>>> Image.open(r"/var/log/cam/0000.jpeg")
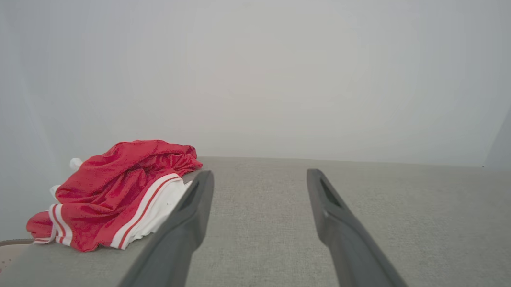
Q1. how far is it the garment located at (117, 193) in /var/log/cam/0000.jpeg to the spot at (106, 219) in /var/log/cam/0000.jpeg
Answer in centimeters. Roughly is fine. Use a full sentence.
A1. The segment joining the garment located at (117, 193) in /var/log/cam/0000.jpeg and the spot at (106, 219) in /var/log/cam/0000.jpeg has a length of 3 centimeters.

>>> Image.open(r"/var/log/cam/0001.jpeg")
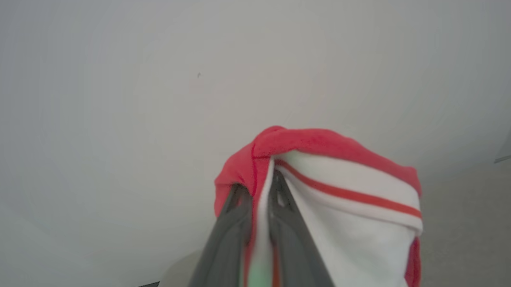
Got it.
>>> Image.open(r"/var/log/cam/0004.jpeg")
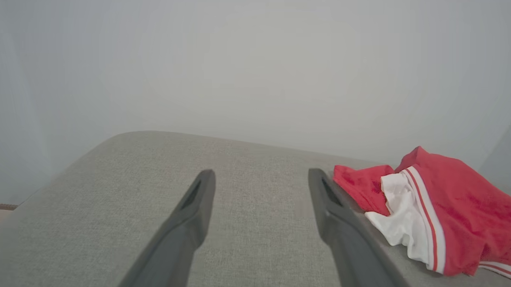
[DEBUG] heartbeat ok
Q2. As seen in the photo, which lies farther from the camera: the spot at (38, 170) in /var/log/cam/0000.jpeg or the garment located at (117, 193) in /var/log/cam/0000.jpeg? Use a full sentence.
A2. Measured from the camera, the farther of the spot at (38, 170) in /var/log/cam/0000.jpeg and the garment located at (117, 193) in /var/log/cam/0000.jpeg is the spot at (38, 170) in /var/log/cam/0000.jpeg.

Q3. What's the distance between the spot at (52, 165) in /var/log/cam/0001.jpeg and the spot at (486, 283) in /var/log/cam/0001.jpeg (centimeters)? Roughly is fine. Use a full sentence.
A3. The vector from the spot at (52, 165) in /var/log/cam/0001.jpeg to the spot at (486, 283) in /var/log/cam/0001.jpeg has a length of 84 centimeters.

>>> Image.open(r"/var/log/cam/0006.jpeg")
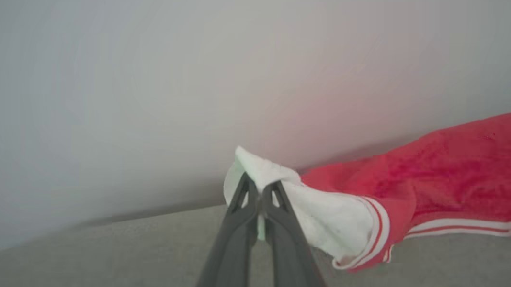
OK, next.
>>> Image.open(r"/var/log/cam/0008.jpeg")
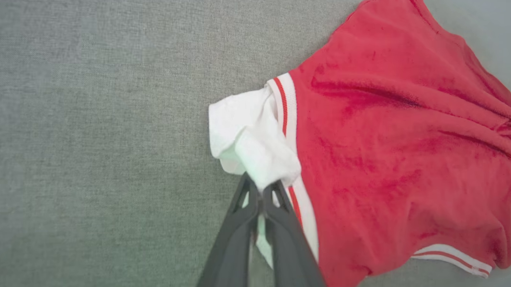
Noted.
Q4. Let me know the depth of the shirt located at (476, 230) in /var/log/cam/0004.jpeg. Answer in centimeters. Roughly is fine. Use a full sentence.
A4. Relative to the camera, the shirt located at (476, 230) in /var/log/cam/0004.jpeg sits at a depth of 25 centimeters.

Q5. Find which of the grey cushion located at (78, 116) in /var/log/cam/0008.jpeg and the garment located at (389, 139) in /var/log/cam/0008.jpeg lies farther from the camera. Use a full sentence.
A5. Measured from the camera, the farther of the grey cushion located at (78, 116) in /var/log/cam/0008.jpeg and the garment located at (389, 139) in /var/log/cam/0008.jpeg is the garment.

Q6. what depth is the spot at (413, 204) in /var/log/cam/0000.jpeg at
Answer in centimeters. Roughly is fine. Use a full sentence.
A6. The spot at (413, 204) in /var/log/cam/0000.jpeg sits 34 centimeters from the camera.

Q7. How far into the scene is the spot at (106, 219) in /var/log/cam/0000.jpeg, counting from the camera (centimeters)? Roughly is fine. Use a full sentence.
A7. The depth of the spot at (106, 219) in /var/log/cam/0000.jpeg is 32 centimeters.

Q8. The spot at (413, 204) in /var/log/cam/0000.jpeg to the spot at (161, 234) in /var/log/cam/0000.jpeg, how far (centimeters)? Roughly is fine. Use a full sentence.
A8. distance from the spot at (413, 204) in /var/log/cam/0000.jpeg to the spot at (161, 234) in /var/log/cam/0000.jpeg is roughly 39 centimeters

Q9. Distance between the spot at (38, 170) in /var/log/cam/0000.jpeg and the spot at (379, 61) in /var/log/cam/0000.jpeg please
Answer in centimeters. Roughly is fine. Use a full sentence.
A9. A string stretched from the spot at (38, 170) in /var/log/cam/0000.jpeg to the spot at (379, 61) in /var/log/cam/0000.jpeg would measure 102 centimeters.

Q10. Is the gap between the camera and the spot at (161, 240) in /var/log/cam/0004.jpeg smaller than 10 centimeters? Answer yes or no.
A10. Yes.

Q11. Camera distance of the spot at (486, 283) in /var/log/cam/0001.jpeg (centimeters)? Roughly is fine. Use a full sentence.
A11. The distance between the lens and the spot at (486, 283) in /var/log/cam/0001.jpeg is 34 centimeters.

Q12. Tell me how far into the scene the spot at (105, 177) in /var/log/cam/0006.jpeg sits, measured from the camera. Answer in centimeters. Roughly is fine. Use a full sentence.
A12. The distance between the lens and the spot at (105, 177) in /var/log/cam/0006.jpeg is 31 centimeters.

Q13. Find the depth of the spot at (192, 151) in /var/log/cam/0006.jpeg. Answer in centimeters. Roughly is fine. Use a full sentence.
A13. The distance between the camera and the spot at (192, 151) in /var/log/cam/0006.jpeg comes out to 30 centimeters.

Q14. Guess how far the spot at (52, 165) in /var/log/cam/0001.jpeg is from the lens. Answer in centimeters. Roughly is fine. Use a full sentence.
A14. The spot at (52, 165) in /var/log/cam/0001.jpeg is at a depth of 52 centimeters.

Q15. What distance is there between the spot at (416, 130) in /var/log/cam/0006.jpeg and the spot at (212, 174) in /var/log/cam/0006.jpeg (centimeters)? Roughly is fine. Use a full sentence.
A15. The straight-line distance between the spot at (416, 130) in /var/log/cam/0006.jpeg and the spot at (212, 174) in /var/log/cam/0006.jpeg is 30 centimeters.

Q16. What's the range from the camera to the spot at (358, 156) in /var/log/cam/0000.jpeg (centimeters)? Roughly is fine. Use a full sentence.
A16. The distance between the lens and the spot at (358, 156) in /var/log/cam/0000.jpeg is 67 centimeters.

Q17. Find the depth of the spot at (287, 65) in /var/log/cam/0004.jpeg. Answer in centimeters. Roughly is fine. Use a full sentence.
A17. The camera depth at the spot at (287, 65) in /var/log/cam/0004.jpeg is 55 centimeters.

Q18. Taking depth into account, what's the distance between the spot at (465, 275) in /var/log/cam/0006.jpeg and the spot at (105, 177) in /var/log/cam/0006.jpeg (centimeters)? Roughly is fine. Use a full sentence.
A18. The spot at (105, 177) in /var/log/cam/0006.jpeg lies at a distance from the spot at (465, 275) in /var/log/cam/0006.jpeg of about 42 centimeters.

